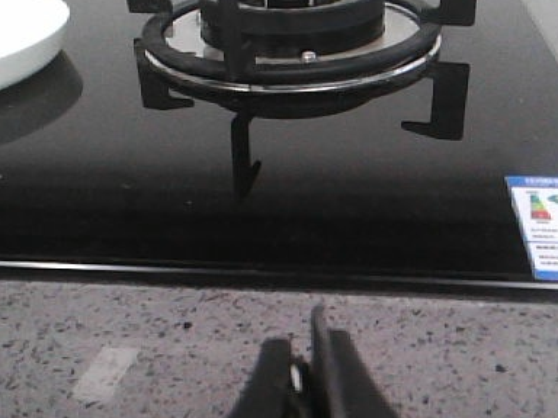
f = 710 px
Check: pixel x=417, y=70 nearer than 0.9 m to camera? Yes.
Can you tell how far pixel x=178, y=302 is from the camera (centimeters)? 23 cm.
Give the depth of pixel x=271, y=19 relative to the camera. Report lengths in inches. 15 in.
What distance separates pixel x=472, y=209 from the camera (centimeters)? 26 cm.
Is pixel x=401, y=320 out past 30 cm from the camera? No.
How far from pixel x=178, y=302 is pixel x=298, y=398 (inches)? 5 in.
